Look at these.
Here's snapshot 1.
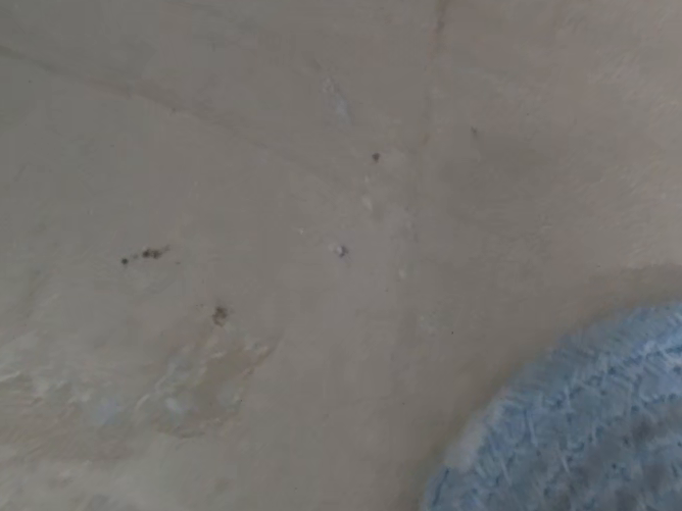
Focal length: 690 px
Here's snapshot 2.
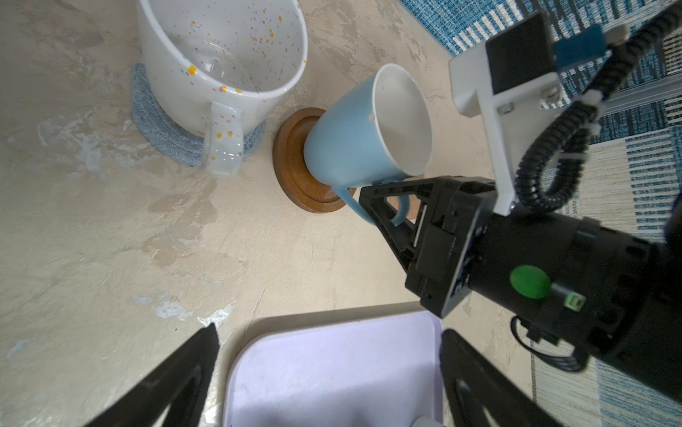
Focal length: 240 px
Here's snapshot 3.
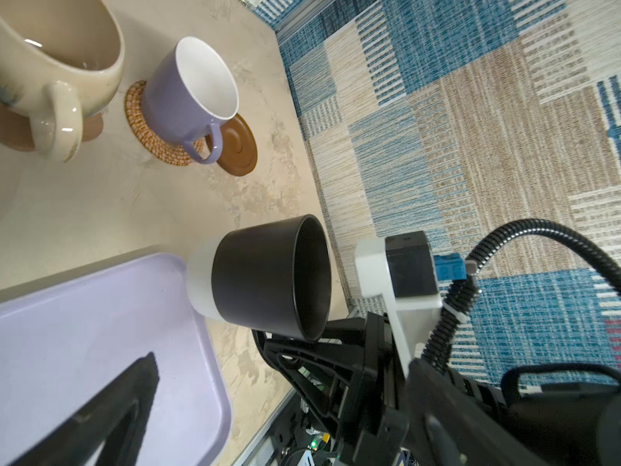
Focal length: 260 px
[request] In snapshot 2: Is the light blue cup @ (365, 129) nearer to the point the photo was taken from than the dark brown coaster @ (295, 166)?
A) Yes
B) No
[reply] A
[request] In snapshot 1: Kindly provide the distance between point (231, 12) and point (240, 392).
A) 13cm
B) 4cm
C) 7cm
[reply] C
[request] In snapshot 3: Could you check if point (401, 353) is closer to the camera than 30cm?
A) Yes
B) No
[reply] A
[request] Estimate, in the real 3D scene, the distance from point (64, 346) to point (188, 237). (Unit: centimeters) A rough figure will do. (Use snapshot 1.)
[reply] 3cm
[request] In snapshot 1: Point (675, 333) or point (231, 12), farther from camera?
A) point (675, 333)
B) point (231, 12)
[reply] B
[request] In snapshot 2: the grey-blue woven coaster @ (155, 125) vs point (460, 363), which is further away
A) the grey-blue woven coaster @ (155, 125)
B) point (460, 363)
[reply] A
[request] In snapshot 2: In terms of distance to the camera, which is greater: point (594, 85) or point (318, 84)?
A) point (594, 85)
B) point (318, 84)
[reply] B
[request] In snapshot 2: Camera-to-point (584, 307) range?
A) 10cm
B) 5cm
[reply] A
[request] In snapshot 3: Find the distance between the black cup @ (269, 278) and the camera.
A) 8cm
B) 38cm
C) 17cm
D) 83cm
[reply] C
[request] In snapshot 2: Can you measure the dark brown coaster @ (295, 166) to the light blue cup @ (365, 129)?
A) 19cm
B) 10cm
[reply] B
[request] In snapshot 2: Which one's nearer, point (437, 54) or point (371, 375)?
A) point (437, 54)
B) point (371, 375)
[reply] B
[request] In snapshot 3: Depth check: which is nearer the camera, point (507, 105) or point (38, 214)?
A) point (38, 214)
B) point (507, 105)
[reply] A
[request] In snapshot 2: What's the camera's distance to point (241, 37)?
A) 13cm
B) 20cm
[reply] B
